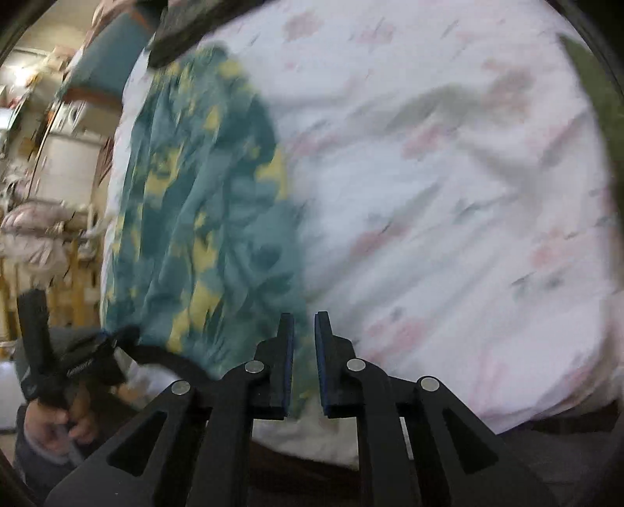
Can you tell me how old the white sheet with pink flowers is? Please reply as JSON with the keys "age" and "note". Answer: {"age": null, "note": "The photo can't show how old the sheet is."}
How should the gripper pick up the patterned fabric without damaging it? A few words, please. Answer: Pinch a fold gently, then lift slowly.
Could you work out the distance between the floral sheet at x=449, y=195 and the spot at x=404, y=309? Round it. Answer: 8 centimetres.
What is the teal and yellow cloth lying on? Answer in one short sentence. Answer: It is lying on the white fabric with a pink floral print.
